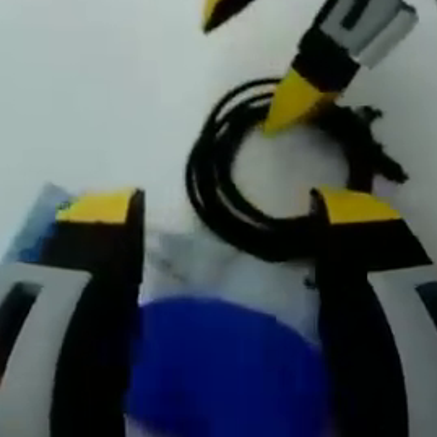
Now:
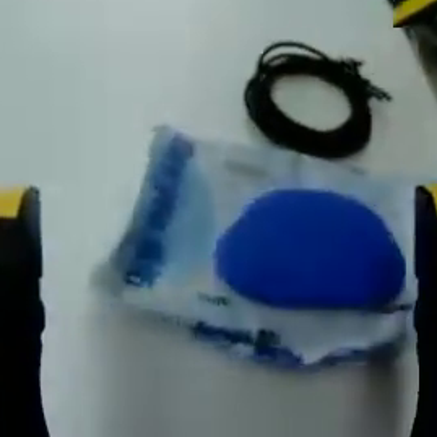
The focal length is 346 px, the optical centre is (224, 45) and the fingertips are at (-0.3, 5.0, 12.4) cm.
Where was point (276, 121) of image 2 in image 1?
[212, 203]
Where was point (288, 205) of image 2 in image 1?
[190, 317]
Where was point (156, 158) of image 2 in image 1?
[32, 227]
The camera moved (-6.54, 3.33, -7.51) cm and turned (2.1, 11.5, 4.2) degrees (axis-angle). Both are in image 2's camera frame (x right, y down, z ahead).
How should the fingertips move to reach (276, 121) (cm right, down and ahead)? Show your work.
Match in image 1: (212, 203)
Lens distortion: significant, but it mostly cancels in the depth
Corrected for the turn = (212, 203) rotated by (-2.1, -11.5, -4.2) degrees = (153, 226)
Disparity in x = 153 - 276 = -123 px
Pixels from centre = 153 - 224 = -71 px
Depth = (focal length × move right - pixels from centre × move ahead) / disparity = (346 × (-6.54) - (-71) × (-7.51)) / (-123) = (-2262.84 - 533.21) / (-123) = -2796.05 / (-123) = 22.7 cm
Right of the camera = (x - centre x) × depth / focal length = (276 - 224) × 22.7 / 346 = 3.4 cm
Down from the camera = (y - centre y) × depth / focal length = (121 - 45) × 22.7 / 346 = 5.0 cm
From the fingertips = (right, down, depth) - fingertips = (3.4, 5.0, 22.7) - (-0.3, 5.0, 12.4) = (3.7, 0.0, 10.3) cm
Between the fingers? no
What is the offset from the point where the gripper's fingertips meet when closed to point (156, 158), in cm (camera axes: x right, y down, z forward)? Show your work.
Match in image 1: (32, 227)
Lens distortion: too large to triangulate
Estimated depth ≈ 17.3 cm
Right of the camera ≈ -3.6 cm
Down from the camera ≈ 6.0 cm
From the fingertips = (right, down, depth) - fingertips = (-3.6, 6.0, 17.3) - (-0.3, 5.0, 12.4) = (-3.3, 1.0, 4.9) cm
Between the fingers? no
